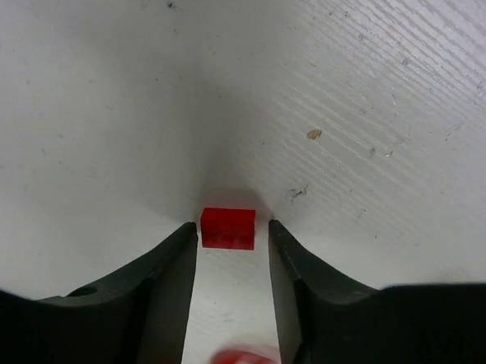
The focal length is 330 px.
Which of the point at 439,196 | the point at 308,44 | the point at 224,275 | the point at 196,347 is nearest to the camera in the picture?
the point at 308,44

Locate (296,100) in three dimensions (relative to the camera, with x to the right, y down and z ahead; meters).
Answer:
(0.020, -0.031, 0.125)

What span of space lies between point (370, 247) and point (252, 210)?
2.28 inches

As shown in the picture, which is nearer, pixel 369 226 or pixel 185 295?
pixel 185 295

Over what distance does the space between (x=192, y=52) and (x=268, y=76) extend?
2.9 cm

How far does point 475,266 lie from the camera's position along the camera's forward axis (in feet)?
0.49

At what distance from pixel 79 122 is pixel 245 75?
72 millimetres

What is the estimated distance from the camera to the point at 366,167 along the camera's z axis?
13.4 cm

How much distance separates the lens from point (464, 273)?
0.15 m

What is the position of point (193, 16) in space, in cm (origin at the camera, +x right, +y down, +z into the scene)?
(-1.7, -5.9, 11.5)

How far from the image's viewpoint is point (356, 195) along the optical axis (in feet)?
0.46

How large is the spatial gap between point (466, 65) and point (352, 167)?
0.05m

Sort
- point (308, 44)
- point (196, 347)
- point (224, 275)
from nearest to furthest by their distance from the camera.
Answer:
point (308, 44), point (224, 275), point (196, 347)

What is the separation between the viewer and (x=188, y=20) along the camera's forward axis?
4.55 inches

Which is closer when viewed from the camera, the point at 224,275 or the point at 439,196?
the point at 439,196

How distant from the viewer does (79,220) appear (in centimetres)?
16.0

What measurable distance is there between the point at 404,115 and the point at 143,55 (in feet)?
0.33

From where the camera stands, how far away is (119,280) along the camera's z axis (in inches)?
3.22

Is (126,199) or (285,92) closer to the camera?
(285,92)

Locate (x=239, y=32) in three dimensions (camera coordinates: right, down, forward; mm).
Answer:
(-1, -53, 116)

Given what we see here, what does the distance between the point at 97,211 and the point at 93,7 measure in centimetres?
8.8

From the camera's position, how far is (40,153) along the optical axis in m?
0.14

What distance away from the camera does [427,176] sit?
133mm
